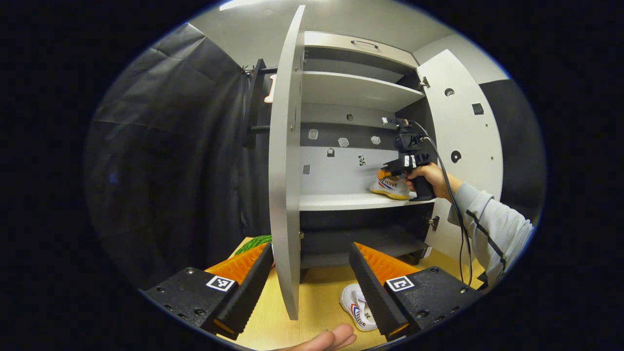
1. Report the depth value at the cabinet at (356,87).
45.8cm
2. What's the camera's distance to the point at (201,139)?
58.5cm
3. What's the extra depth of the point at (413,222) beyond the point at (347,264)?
12.8cm
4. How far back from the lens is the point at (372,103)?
56.4cm
